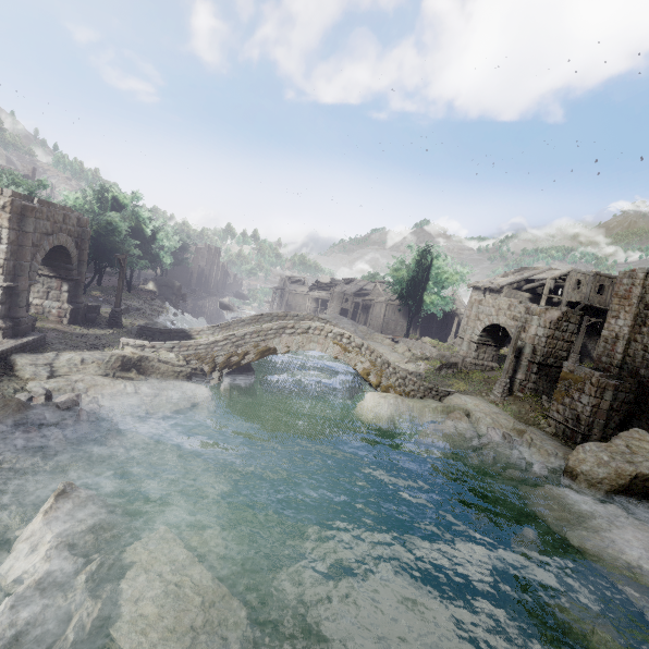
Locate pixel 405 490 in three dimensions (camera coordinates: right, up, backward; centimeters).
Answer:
(314, -645, -1375)

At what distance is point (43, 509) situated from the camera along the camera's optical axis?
289 inches

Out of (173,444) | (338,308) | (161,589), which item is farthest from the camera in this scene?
(338,308)

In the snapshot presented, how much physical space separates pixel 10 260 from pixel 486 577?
20.4m

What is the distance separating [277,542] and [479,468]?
10157 millimetres

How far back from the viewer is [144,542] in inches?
326

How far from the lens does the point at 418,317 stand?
5441 centimetres

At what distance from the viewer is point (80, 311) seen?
66.7ft

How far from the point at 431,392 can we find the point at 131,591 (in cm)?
1921

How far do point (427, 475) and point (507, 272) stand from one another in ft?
108

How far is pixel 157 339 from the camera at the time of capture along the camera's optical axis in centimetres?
2083

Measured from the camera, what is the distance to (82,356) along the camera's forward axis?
15.0 meters

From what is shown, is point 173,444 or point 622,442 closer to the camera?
point 173,444

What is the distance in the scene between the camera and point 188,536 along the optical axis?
9.19 meters

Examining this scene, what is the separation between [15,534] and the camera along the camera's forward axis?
745 centimetres

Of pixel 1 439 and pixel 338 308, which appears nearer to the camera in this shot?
pixel 1 439

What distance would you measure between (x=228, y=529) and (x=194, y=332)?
1402 cm

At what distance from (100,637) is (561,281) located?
47409mm

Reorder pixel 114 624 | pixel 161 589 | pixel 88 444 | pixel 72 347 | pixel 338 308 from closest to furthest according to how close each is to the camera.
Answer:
pixel 114 624 < pixel 161 589 < pixel 88 444 < pixel 72 347 < pixel 338 308

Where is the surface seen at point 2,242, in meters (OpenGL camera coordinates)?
(-12.94, 3.30, -13.69)

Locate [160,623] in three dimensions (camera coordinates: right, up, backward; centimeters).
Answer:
(-315, -574, -676)

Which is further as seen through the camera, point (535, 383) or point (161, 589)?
point (535, 383)

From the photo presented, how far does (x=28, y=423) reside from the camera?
419 inches
